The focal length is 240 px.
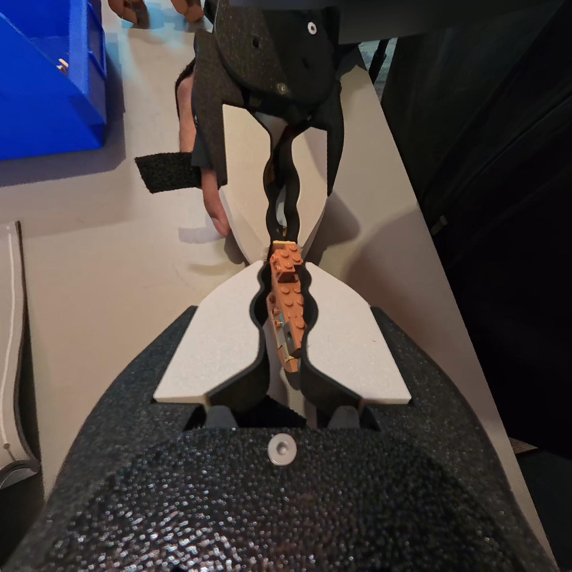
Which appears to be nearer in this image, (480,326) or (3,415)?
(3,415)

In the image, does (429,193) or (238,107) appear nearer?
(238,107)

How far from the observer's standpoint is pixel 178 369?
0.225ft

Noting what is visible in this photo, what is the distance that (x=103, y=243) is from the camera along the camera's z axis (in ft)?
0.67

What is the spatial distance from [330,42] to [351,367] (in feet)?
0.61

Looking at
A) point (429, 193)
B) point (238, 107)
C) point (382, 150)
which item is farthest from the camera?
point (382, 150)

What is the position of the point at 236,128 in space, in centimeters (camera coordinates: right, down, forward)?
(-2.7, -8.5, 13.0)

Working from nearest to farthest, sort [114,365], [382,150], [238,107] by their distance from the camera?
[238,107]
[114,365]
[382,150]

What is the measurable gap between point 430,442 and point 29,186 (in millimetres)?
336

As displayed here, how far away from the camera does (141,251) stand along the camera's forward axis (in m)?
0.20

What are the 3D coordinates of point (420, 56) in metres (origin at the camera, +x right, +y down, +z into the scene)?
(0.121, -0.207, 0.217)

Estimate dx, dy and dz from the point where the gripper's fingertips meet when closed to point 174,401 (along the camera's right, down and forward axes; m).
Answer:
(-0.028, 0.041, -0.081)

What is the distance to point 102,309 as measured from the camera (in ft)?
0.61

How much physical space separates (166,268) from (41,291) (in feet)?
0.31

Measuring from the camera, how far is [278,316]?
0.14m

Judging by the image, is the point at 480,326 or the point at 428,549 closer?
the point at 428,549

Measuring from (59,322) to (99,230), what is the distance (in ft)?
0.27

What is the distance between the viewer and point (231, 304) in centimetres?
9.4

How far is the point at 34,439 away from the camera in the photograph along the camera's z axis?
0.15 m

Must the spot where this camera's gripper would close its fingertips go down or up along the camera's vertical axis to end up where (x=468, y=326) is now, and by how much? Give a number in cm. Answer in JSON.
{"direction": "down", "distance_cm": 4.5}

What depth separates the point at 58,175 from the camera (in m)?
0.22

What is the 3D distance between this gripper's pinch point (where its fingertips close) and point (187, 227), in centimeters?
12.1

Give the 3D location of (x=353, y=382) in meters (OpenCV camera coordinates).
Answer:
(0.019, 0.027, 0.066)

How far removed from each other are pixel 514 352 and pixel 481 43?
21.3cm

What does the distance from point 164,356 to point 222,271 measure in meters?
0.14

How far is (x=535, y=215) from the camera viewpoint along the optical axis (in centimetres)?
14.4

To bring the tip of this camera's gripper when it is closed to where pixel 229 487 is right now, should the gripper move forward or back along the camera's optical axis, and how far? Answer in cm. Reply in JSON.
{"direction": "back", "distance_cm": 9.9}
